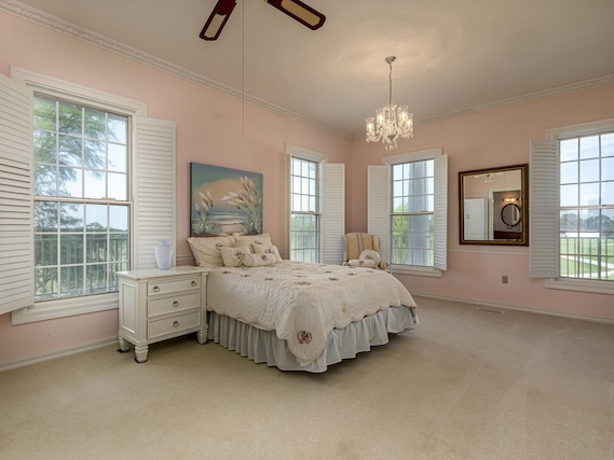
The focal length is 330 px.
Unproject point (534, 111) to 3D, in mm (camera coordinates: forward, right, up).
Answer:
(4481, 3098, 1617)

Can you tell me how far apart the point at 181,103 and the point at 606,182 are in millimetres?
5282

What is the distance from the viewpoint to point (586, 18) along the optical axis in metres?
2.87

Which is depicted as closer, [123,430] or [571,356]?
[123,430]

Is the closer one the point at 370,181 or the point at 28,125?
the point at 28,125

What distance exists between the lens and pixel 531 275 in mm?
4445

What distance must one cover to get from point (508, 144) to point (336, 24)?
3204 millimetres

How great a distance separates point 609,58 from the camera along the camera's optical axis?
140 inches

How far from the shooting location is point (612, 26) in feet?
9.74

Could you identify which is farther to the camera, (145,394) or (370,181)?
(370,181)

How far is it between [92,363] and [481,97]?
5.51 meters

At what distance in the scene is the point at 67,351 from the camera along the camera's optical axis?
2.92m

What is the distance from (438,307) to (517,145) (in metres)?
2.53

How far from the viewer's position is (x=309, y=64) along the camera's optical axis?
12.0 ft

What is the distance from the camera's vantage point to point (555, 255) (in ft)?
14.4

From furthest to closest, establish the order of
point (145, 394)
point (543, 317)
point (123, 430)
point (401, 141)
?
1. point (401, 141)
2. point (543, 317)
3. point (145, 394)
4. point (123, 430)

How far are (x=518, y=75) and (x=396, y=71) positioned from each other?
1.49 metres

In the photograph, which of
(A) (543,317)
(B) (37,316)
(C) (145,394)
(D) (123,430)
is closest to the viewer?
(D) (123,430)

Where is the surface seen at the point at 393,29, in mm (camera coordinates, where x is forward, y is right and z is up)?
(3013, 791, 1846)

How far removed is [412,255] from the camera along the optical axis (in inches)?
224

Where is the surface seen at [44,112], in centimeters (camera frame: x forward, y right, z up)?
(290, -234, 105)

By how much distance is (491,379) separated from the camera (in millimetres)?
2497

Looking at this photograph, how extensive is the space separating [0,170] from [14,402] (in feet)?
5.41
